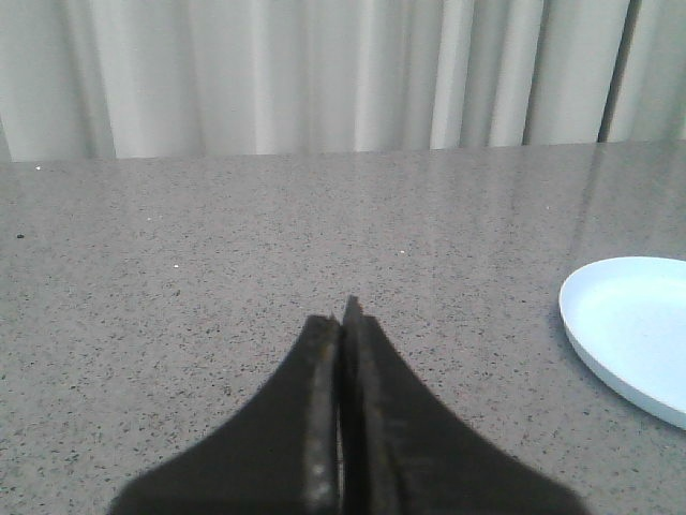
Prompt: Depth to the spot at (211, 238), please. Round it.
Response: Estimated at 50cm.

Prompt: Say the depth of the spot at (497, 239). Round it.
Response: It's about 50cm away.

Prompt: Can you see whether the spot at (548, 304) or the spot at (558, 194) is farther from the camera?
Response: The spot at (558, 194) is farther.

